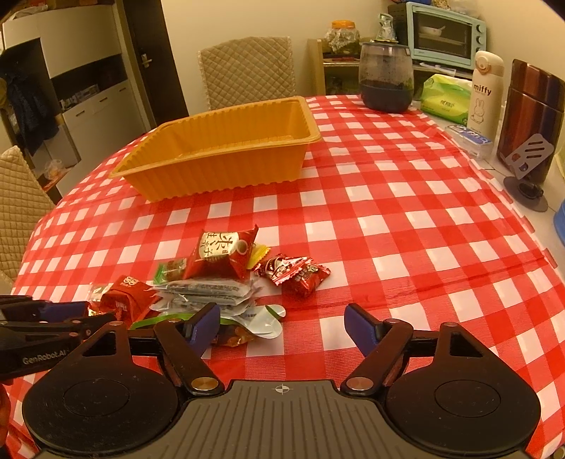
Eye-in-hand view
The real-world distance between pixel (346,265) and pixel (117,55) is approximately 335.7 cm.
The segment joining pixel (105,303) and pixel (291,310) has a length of 17.2 cm.
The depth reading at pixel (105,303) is 20.2 cm.
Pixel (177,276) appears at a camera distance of 22.5 cm.
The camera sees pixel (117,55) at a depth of 194.9 cm.
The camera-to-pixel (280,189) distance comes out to 31.6 cm.
